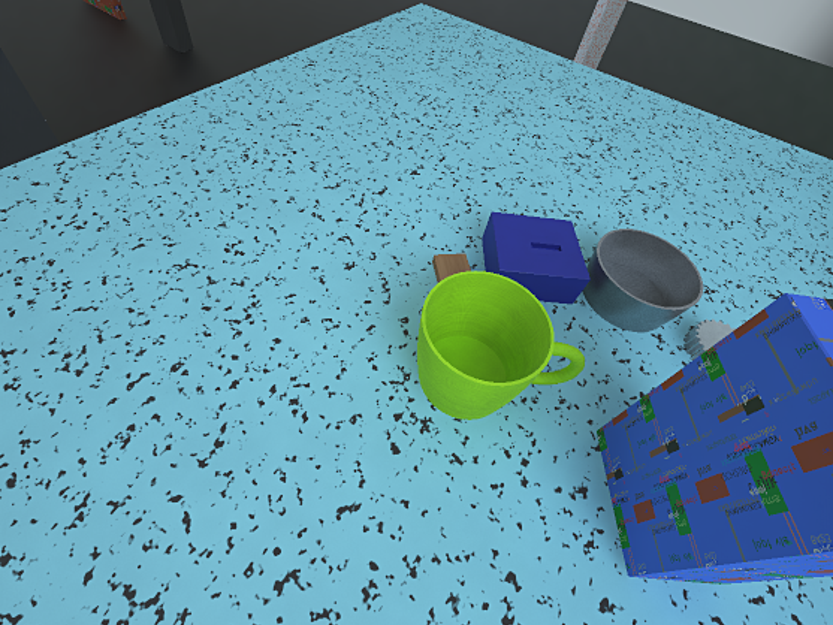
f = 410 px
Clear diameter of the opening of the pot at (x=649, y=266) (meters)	0.095
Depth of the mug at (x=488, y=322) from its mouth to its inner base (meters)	0.078
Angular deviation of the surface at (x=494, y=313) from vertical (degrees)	6
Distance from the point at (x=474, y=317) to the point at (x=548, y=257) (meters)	0.100
